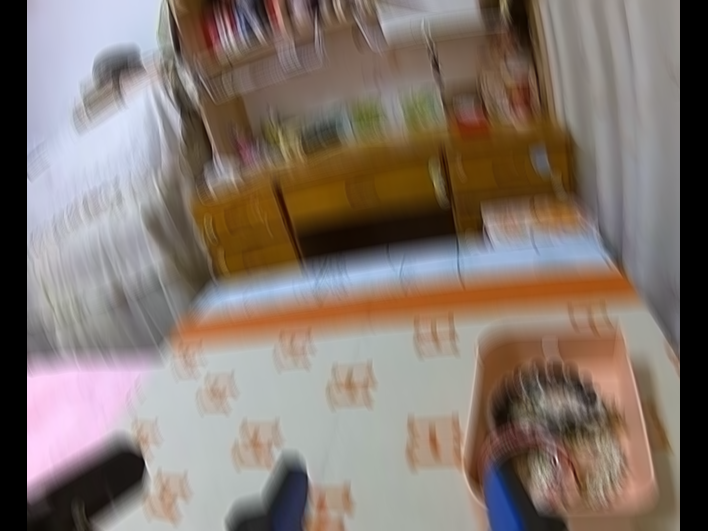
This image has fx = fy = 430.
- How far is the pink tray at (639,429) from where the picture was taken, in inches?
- 9.1 inches
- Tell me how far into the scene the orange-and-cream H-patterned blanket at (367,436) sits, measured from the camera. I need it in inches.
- 13.9 inches
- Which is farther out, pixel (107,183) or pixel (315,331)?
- pixel (107,183)
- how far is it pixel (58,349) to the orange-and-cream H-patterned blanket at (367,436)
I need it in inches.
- 80.8 inches
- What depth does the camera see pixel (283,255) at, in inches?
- 54.6 inches
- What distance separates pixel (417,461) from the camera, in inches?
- 12.3 inches
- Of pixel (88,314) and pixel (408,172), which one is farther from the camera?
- pixel (88,314)
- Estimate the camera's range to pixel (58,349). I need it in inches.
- 68.4 inches
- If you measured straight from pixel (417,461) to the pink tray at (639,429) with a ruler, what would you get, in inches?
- 7.0 inches
